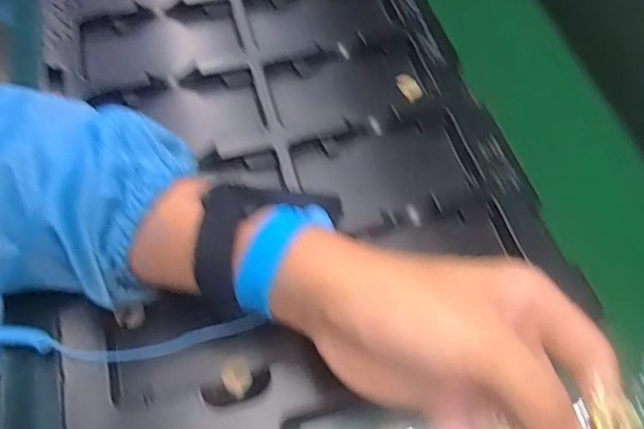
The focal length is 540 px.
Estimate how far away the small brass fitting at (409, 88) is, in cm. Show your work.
Edge pixels: (399, 74), (417, 99)
Physical span ~ 2.6 cm
Span in pixels = sqrt((417 - 399)**2 + (99 - 74)**2) = 31 px
Depth = focal length * physical span / span in pixels = 540 * 2.6 / 31 = 45.3 cm
